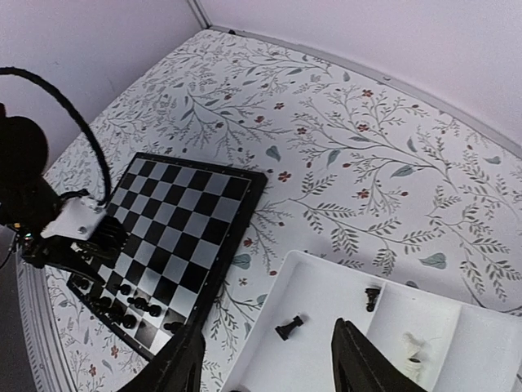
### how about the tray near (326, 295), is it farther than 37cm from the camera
No

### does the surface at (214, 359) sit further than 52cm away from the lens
No

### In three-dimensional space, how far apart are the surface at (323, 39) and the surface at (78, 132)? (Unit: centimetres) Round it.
75cm

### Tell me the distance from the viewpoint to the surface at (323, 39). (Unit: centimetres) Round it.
48cm

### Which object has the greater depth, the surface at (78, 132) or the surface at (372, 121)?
The surface at (78, 132)

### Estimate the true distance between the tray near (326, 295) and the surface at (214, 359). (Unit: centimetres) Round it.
15cm

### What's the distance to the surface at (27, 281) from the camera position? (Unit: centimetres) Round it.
46cm

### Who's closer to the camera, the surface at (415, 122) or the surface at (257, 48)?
The surface at (415, 122)

